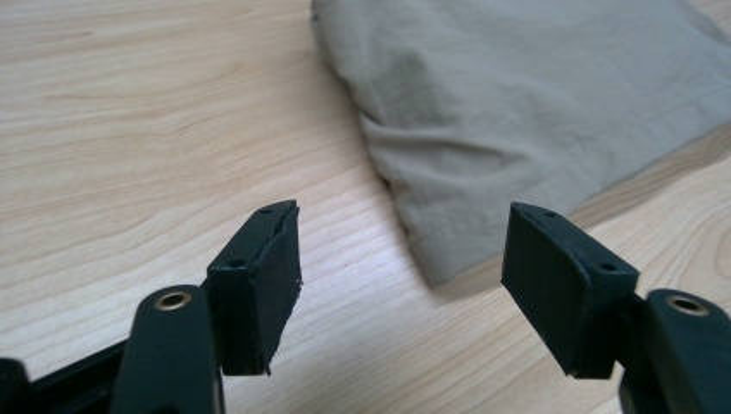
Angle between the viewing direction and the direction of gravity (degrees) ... 37°
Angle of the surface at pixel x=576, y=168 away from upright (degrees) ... 70°
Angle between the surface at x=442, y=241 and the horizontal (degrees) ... 33°
